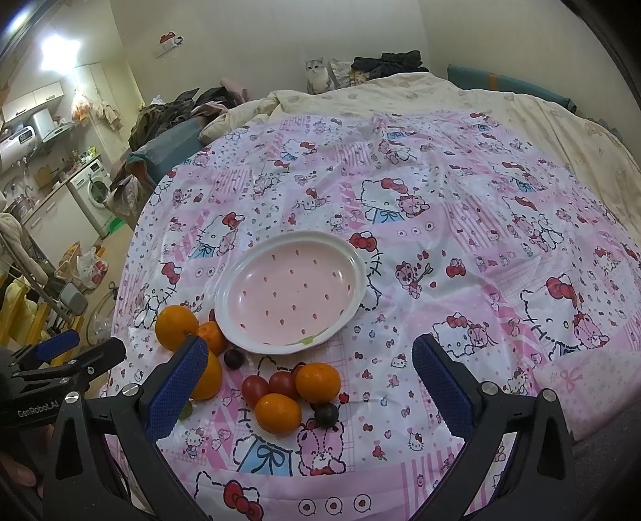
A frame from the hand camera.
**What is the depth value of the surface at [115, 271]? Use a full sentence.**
From the lens, the surface at [115, 271] is about 146.1 centimeters away.

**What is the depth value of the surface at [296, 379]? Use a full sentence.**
From the lens, the surface at [296, 379] is about 21.7 centimeters away.

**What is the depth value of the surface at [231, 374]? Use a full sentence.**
From the lens, the surface at [231, 374] is about 25.9 centimeters away.

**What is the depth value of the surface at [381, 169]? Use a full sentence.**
From the lens, the surface at [381, 169] is about 46.9 centimeters away.

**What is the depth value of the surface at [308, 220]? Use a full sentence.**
From the lens, the surface at [308, 220] is about 41.7 centimeters away.

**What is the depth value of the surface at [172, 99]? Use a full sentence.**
From the lens, the surface at [172, 99] is about 116.5 centimeters away.

